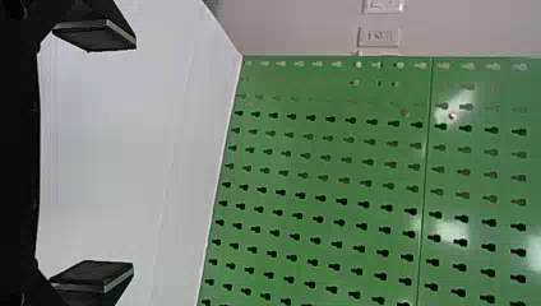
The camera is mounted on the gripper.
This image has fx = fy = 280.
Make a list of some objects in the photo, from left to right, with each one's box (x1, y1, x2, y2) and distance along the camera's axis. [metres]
green metal pegboard: [199, 57, 431, 306], 0.659 m
white wall socket: [357, 27, 401, 47], 0.850 m
green metal pegboard: [419, 59, 541, 306], 0.562 m

